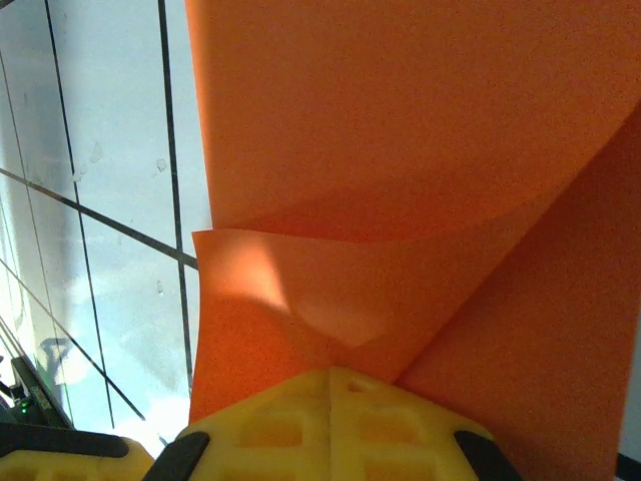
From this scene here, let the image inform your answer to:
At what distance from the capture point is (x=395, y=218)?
7.3cm

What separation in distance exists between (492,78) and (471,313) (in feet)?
0.121

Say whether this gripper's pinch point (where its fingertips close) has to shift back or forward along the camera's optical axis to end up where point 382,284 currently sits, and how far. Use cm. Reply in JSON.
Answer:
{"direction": "back", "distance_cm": 1.7}

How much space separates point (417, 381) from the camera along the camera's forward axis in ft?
0.251

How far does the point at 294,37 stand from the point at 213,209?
0.052 metres

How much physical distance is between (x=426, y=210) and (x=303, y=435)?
0.140 ft

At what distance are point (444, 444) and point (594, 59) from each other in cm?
5.7

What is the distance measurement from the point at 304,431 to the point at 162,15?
11.5 centimetres

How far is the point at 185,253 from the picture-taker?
0.132 meters

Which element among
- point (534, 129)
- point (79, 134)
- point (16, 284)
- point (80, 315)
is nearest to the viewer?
point (534, 129)

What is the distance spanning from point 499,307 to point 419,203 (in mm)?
22

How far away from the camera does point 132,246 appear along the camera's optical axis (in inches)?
6.33

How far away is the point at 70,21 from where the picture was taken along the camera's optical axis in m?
0.157

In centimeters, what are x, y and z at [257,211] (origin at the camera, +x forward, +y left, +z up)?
(10.0, 1.6, 0.8)

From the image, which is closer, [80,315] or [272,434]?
[272,434]

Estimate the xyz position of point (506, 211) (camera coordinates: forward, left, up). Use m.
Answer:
(0.059, -0.028, 0.005)

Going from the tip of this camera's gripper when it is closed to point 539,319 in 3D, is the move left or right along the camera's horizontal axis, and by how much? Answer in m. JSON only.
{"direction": "right", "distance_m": 0.031}

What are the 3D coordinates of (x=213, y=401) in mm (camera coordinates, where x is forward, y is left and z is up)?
(131, 35, -52)

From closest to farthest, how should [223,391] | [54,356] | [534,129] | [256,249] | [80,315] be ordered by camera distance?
1. [534,129]
2. [256,249]
3. [223,391]
4. [80,315]
5. [54,356]

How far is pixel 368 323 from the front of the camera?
0.080 metres

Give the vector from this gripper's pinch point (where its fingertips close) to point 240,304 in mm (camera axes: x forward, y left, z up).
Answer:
(17, 24, 18)

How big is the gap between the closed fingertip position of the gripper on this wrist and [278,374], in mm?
18

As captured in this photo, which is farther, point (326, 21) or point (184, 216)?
point (184, 216)

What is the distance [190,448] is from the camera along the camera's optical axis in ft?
0.197

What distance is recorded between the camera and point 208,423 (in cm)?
6.7

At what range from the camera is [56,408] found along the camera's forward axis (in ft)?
1.170

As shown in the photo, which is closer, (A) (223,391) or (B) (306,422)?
(B) (306,422)
